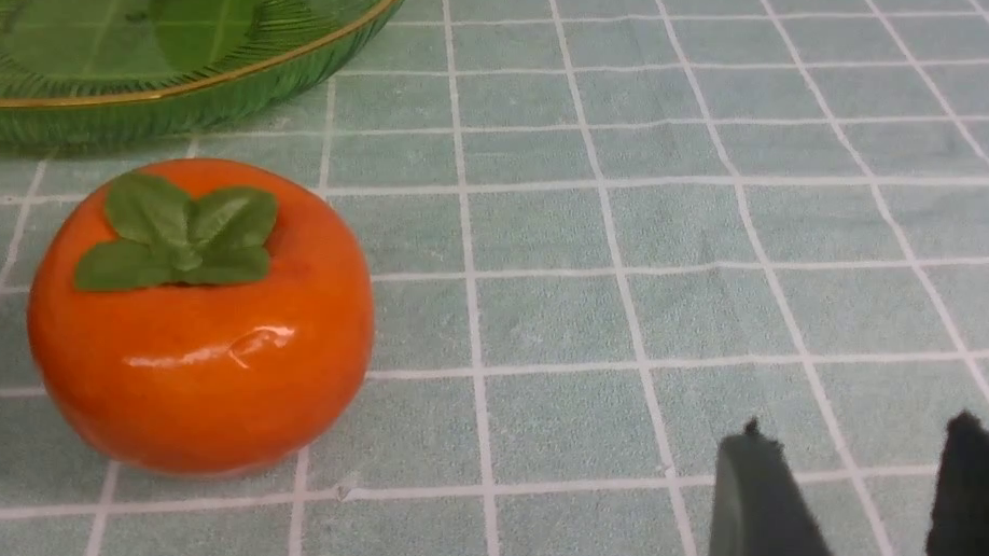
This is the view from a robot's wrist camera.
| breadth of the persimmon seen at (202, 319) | 3.1 inches. |
